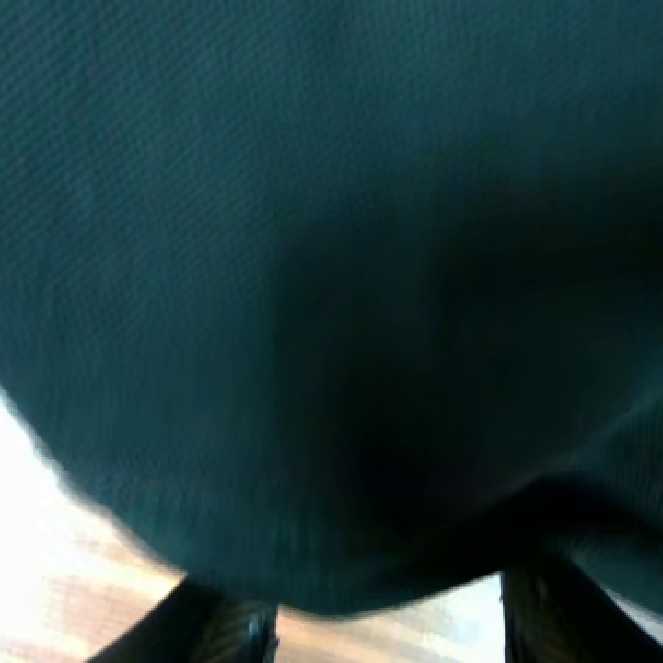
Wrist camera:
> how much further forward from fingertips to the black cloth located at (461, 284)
1.3 centimetres
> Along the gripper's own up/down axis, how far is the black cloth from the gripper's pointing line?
up 3.9 centimetres
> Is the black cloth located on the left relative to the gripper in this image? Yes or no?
no
